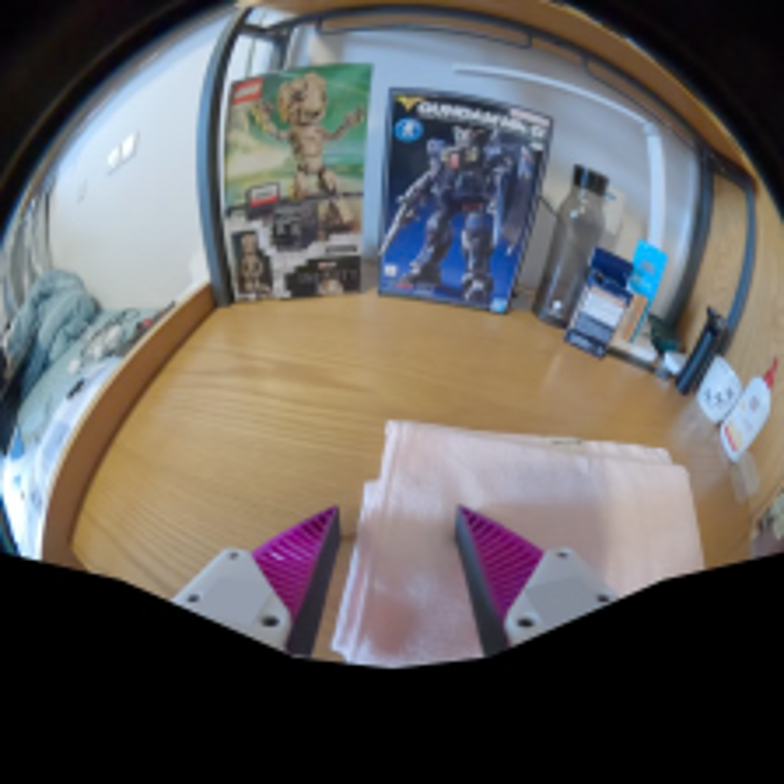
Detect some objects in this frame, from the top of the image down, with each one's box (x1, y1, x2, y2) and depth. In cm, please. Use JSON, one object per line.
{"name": "blue Gundam model box", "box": [378, 88, 553, 312], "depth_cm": 28.7}
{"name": "gray transparent bottle", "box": [532, 164, 609, 326], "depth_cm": 31.5}
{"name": "dark blue small box", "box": [564, 248, 634, 357], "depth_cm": 31.6}
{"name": "pink folded cloth", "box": [332, 424, 704, 668], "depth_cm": 19.6}

